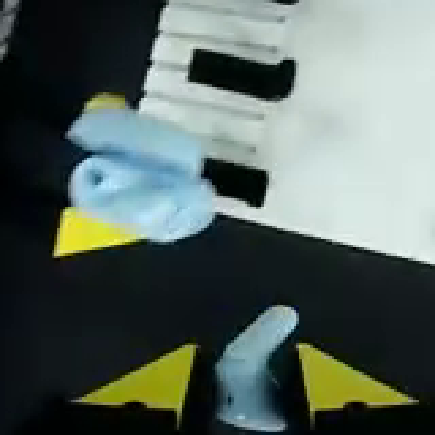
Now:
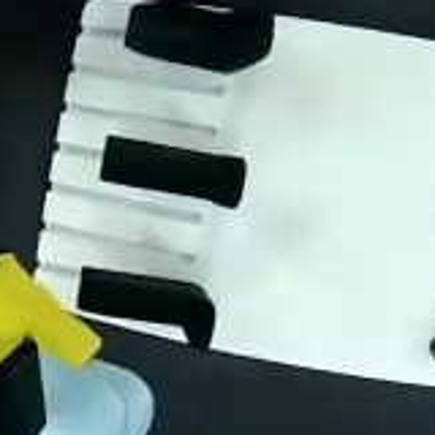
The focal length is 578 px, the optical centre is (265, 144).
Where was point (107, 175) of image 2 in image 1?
[192, 77]
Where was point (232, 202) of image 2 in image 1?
[286, 94]
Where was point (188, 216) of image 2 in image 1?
[253, 115]
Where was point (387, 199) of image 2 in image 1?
[410, 106]
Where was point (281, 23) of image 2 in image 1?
out of view
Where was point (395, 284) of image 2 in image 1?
[415, 174]
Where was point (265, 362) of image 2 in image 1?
[308, 240]
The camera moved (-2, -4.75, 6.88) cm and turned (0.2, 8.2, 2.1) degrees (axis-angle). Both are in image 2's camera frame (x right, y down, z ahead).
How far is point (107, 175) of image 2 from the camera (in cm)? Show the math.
Same point in image 1: (192, 77)
Lens distortion: small
Corrected for the turn = (192, 77) rotated by (-0.2, -8.2, -2.1) degrees = (103, 81)
Disparity in y = 81 - 175 = -94 px
Pixels from centre = 81 - 144 = -63 px
Depth = (focal length × move down - pixels from centre × move ahead) / disparity = (578 × (-4.75) - (-63) × 6.88) / (-94) = (-2745.5 - (-433.44)) / (-94) = -2312.06 / (-94) = 24.6 cm
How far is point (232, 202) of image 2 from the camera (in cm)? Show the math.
Same point in image 1: (286, 94)
Lens distortion: small
Corrected for the turn = (286, 94) rotated by (-0.2, -8.2, -2.1) degrees = (201, 97)
Disparity in y = 97 - 202 = -105 px
Pixels from centre = 97 - 144 = -47 px
Depth = (focal length × move down - pixels from centre × move ahead) / disparity = (578 × (-4.75) - (-47) × 6.88) / (-105) = (-2745.5 - (-323.36)) / (-105) = -2422.14 / (-105) = 23.1 cm
